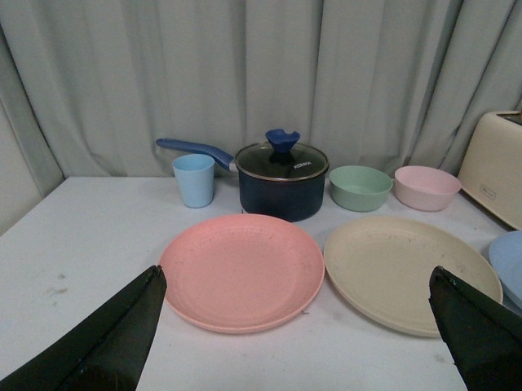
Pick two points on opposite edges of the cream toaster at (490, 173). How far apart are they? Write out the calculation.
Real size ~ 18.5 cm
Edges: (490, 112), (490, 211)
Size in pixels = 211 - 112 = 99 px
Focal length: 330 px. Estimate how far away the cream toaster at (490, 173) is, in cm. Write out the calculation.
Depth = focal length * real size / size in pixels = 330 * 18.5 / 99 = 61.7 cm
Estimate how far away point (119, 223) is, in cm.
57.7
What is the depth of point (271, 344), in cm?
37.2
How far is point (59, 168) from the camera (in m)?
0.695
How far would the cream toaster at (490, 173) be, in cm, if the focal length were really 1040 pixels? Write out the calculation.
Depth = focal length * real size / size in pixels = 1040 * 18.5 / 99 = 194.3 cm
